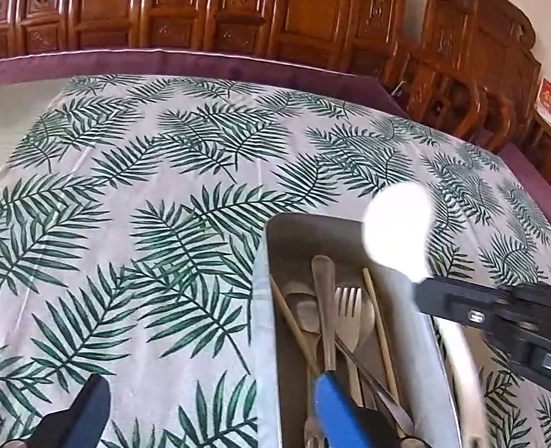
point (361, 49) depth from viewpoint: 1161 millimeters.
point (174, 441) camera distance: 174 millimeters.
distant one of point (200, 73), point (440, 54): Point (440, 54).
